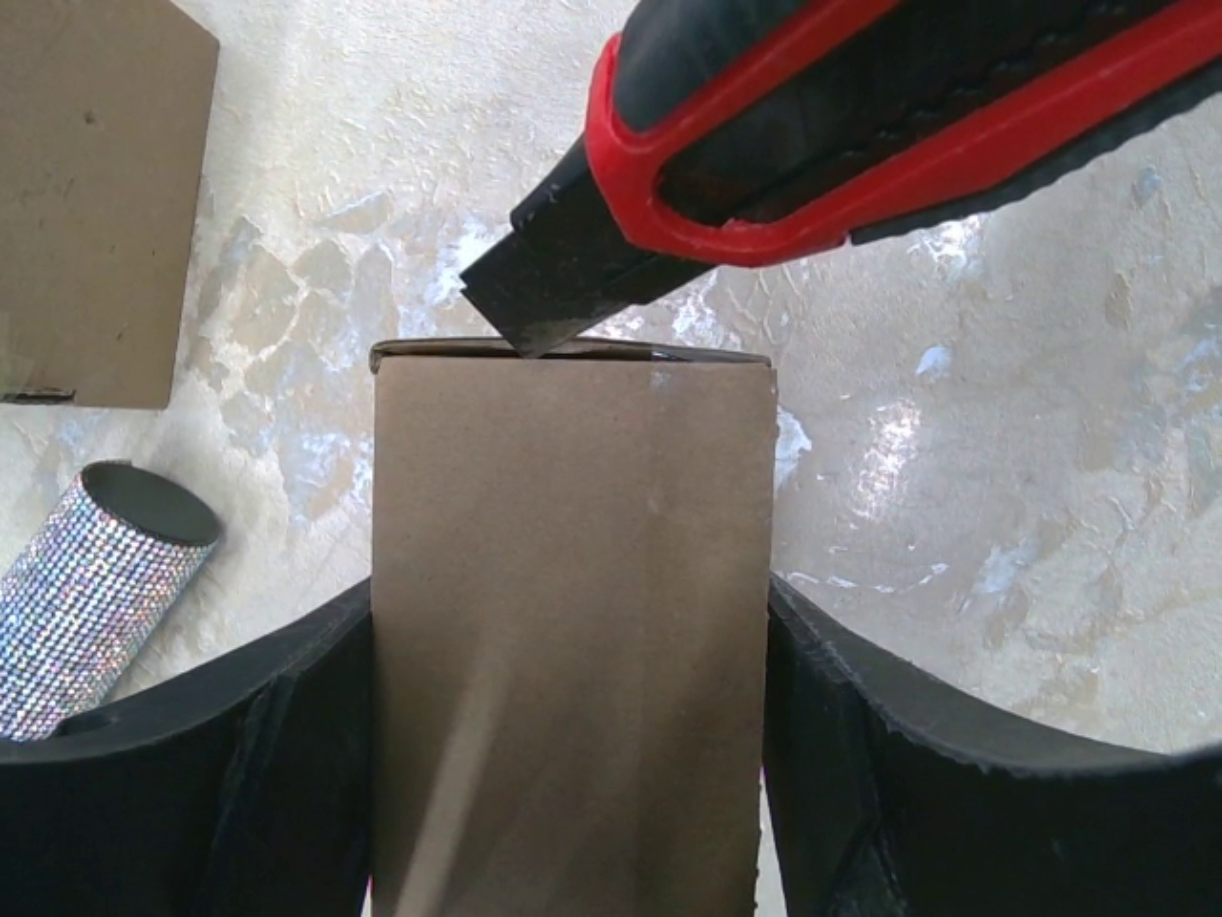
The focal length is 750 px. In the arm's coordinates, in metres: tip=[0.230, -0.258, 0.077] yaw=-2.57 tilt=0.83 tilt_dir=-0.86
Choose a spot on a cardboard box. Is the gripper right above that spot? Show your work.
Cardboard box: pixel (104, 77)
Where the gripper would land: (582, 587)
Error right in the image ≈ -0.123 m
Error up in the image ≈ 0.119 m
Image right, in the arm's axes = (cos(yaw), sin(yaw)) = (cos(-2.57), sin(-2.57)) = (-0.841, -0.541)
Image up, in the arm's axes = (-sin(yaw), cos(yaw)) = (0.541, -0.841)
Move = error right × image right + error up × image up = -0.123 × (-0.841, -0.541) + 0.119 × (0.541, -0.841) = (0.168, -0.034) m
Target = tip + move = (0.230, -0.258) + (0.168, -0.034) = (0.398, -0.292) m
Length of the move = √(0.168² + (-0.034)²) = 0.171 m
Lined up (within 0.02 m)? 0.171 ≥ 0.02, so no
